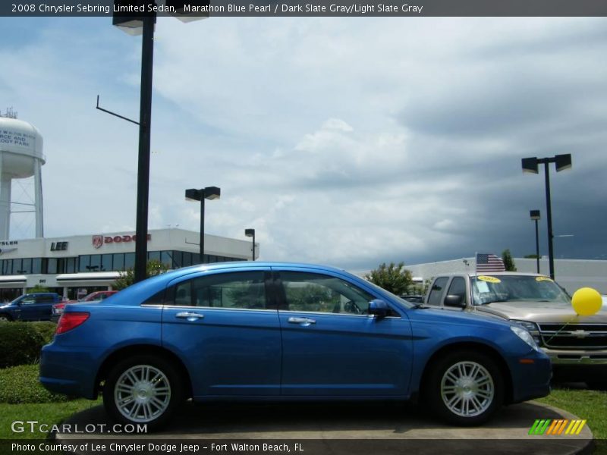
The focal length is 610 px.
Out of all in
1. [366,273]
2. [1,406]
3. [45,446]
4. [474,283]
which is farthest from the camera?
[366,273]

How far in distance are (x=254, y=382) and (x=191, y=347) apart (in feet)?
2.22

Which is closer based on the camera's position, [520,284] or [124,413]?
[124,413]

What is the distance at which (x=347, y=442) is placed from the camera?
5.26 metres

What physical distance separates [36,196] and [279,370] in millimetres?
66924

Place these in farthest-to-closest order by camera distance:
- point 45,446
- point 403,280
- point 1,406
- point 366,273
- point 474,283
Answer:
point 366,273
point 403,280
point 474,283
point 1,406
point 45,446

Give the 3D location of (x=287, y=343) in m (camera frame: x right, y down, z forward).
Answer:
(-0.15, 1.10, 5.74)

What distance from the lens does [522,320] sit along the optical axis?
8445 millimetres

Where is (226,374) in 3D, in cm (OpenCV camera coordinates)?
(-72, 139, 570)

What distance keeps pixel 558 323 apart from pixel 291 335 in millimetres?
4581

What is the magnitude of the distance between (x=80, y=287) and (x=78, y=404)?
48264 mm

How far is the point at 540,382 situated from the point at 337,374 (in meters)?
2.01

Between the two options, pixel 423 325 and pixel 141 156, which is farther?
pixel 141 156

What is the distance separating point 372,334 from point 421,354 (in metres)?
0.50

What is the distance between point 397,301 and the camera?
20.2 ft

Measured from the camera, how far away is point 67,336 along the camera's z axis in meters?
5.73

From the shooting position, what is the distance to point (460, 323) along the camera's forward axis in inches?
234

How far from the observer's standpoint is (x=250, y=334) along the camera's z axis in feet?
18.8

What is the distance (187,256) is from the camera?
2003 inches

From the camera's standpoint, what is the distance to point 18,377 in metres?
8.48

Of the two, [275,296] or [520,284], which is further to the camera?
[520,284]

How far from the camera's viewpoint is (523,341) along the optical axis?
236 inches

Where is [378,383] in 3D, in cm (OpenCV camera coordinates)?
(72, 149, 578)
